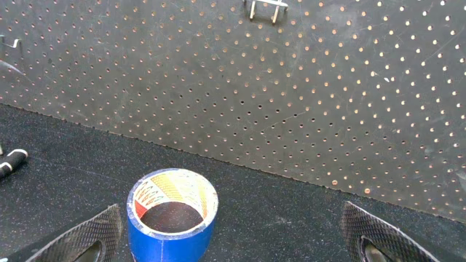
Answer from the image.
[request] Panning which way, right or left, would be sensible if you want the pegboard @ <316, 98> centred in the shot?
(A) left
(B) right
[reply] B
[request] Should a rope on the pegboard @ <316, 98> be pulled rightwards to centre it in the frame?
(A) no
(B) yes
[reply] A
